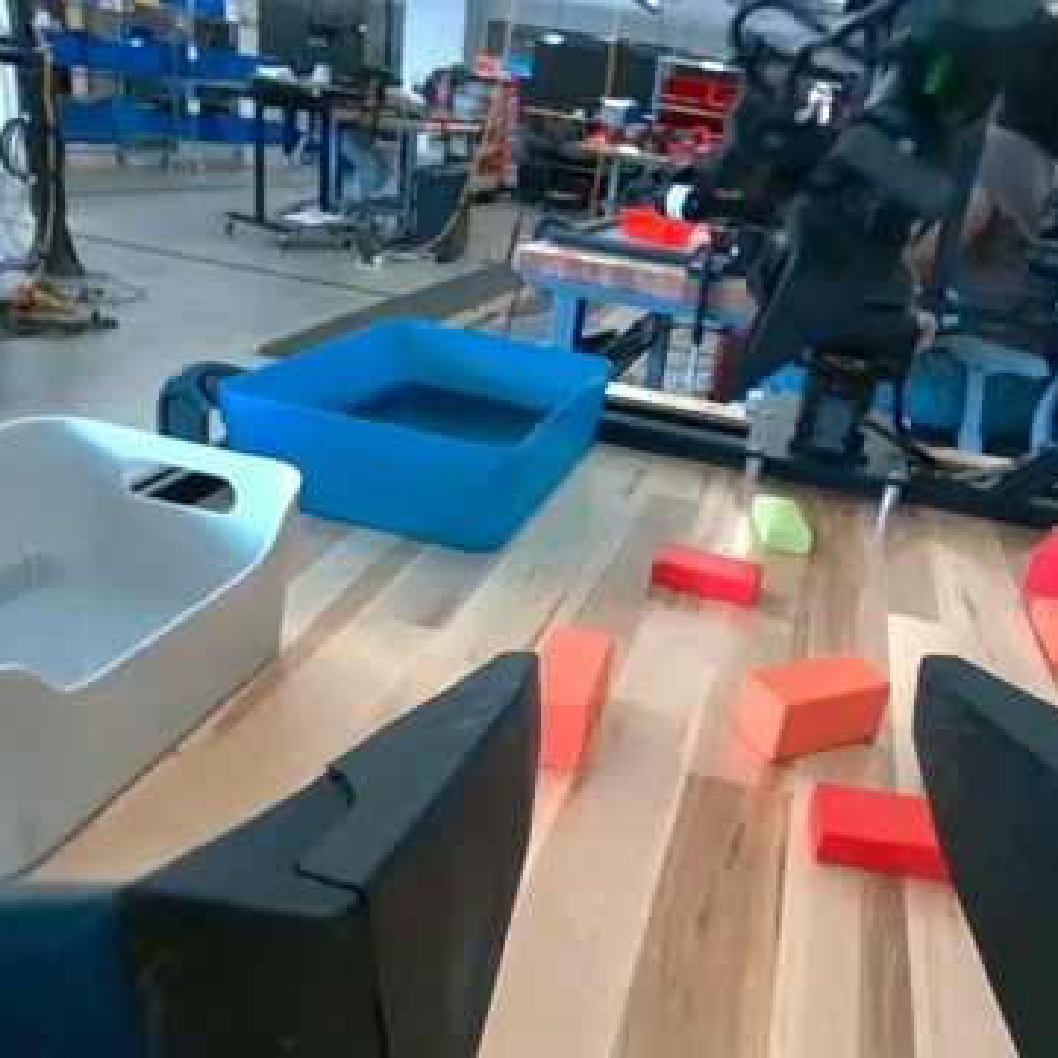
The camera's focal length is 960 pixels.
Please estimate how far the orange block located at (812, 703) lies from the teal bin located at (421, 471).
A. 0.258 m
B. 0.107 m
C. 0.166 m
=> A
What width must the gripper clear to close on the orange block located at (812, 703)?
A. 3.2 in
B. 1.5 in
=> B
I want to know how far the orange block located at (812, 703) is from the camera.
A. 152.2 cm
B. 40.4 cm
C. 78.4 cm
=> B
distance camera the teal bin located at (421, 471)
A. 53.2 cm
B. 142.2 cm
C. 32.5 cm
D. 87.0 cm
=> A
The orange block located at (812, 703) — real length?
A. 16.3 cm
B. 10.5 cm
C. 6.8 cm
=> C
